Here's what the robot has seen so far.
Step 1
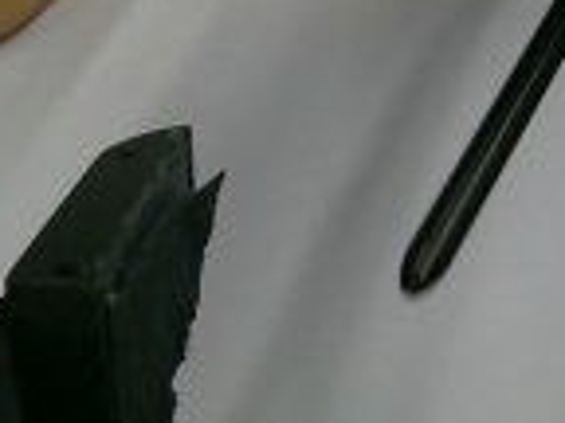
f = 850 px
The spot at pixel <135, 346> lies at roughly 3.1 inches from the camera.
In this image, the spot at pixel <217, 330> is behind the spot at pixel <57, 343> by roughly 7.2 inches.
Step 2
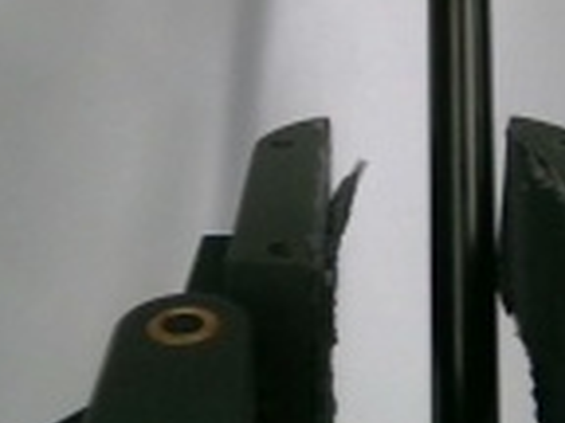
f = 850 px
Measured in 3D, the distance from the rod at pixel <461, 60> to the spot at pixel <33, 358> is 5.2 inches.
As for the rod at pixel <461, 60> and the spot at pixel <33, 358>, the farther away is the spot at pixel <33, 358>.
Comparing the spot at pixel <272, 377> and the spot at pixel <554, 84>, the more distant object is the spot at pixel <554, 84>.
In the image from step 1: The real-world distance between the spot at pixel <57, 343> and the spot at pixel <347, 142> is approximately 8.2 inches.
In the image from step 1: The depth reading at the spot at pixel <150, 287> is 3.2 inches.
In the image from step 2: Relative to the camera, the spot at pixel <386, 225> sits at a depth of 7.4 inches.
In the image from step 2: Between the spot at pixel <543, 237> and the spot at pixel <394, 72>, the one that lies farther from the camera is the spot at pixel <394, 72>.
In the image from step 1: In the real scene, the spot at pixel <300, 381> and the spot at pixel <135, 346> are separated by 6.8 inches, point to point.
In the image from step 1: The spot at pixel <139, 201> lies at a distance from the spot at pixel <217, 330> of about 6.8 inches.
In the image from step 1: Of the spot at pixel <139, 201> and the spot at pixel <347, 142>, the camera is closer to the spot at pixel <139, 201>.
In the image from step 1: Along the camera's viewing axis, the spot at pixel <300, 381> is 9.6 inches out.
